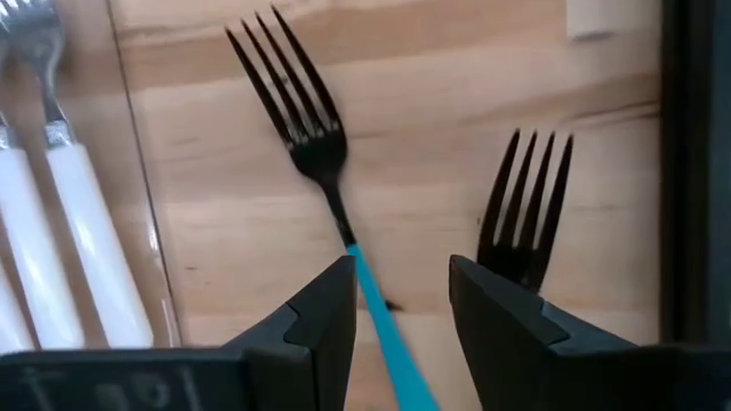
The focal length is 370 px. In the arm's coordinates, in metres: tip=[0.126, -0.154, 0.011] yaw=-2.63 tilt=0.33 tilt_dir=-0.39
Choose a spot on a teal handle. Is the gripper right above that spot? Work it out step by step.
Teal handle: pixel (383, 320)
Spot straight below the gripper: (415, 251)
Offset right in the picture ≈ -0.010 m
Offset up in the picture ≈ -0.026 m
Picture right, in the arm's axes = (cos(yaw), sin(yaw)) = (cos(-2.63), sin(-2.63)) = (-0.872, -0.490)
Picture up, in the arm's axes = (-sin(yaw), cos(yaw)) = (0.490, -0.872)
Move = offset right × picture right + offset up × picture up = -0.010 × (-0.872, -0.490) + (-0.026) × (0.490, -0.872) = (-0.004, 0.028) m
Target = tip + move = (0.126, -0.154) + (-0.004, 0.028) = (0.122, -0.126) m
Distance to move = √((-0.004)² + 0.028²) = 0.028 m
Lined up (within 0.02 m)? 0.028 ≥ 0.02, so no
